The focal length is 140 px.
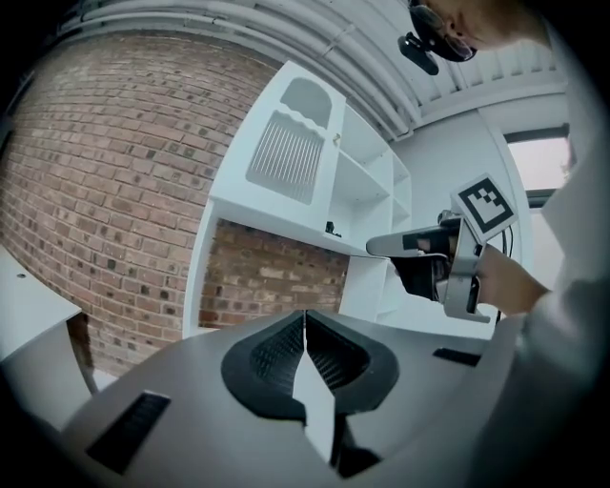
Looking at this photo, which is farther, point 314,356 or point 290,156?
point 290,156

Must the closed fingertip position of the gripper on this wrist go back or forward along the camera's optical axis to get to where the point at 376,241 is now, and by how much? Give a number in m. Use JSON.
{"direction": "forward", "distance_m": 0.077}

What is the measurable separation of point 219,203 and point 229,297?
44.4cm

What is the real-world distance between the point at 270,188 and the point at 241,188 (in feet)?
0.224

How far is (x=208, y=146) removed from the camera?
0.498 m

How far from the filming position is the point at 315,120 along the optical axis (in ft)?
1.305

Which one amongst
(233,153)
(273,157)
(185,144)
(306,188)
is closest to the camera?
(233,153)

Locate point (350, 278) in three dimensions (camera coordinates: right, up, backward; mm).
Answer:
(256, -210, -773)

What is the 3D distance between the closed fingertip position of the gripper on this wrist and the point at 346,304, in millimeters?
738

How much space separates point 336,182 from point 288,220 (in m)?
0.447

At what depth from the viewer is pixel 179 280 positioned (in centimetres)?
45.4

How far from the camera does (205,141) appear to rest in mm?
488

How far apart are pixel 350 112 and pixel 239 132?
1.923 feet

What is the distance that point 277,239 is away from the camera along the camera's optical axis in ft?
2.212

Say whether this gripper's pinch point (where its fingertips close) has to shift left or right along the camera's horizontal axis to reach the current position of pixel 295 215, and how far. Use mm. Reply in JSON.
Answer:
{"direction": "left", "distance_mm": 30}

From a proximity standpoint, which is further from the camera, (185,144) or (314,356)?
(185,144)

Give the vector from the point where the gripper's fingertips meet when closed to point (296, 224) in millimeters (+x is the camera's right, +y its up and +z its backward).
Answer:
(-28, 97, -255)

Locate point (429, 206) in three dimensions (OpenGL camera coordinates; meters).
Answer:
(1.052, 0.297, -0.976)

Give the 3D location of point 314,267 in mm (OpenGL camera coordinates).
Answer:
(52, -144, -788)

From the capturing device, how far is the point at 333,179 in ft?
1.373

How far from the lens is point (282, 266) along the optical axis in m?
0.690

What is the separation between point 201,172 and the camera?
1.620ft

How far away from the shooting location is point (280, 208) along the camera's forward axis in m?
0.338

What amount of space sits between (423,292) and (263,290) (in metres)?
0.616

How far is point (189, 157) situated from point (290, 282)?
74.3 centimetres

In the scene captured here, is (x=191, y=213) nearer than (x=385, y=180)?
Yes

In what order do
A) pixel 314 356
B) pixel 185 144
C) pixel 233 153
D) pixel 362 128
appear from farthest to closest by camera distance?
pixel 362 128
pixel 185 144
pixel 233 153
pixel 314 356
